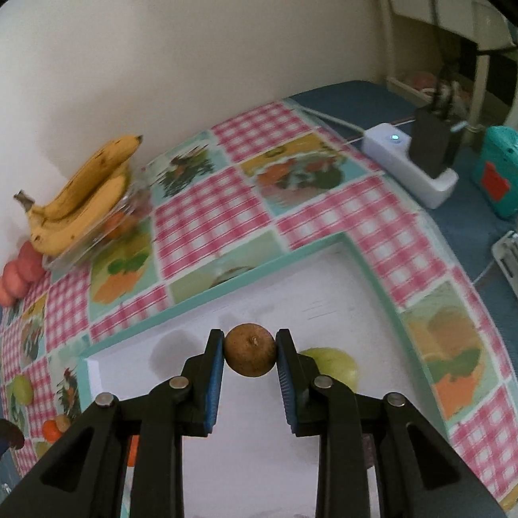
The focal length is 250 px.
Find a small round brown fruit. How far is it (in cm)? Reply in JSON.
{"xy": [249, 346], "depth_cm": 10.4}
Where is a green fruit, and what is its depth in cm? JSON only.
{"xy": [333, 362], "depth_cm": 13.5}
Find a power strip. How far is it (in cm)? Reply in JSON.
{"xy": [386, 144], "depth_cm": 20.4}
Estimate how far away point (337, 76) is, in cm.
31.5
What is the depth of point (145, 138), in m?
0.325
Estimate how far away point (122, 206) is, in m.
0.238
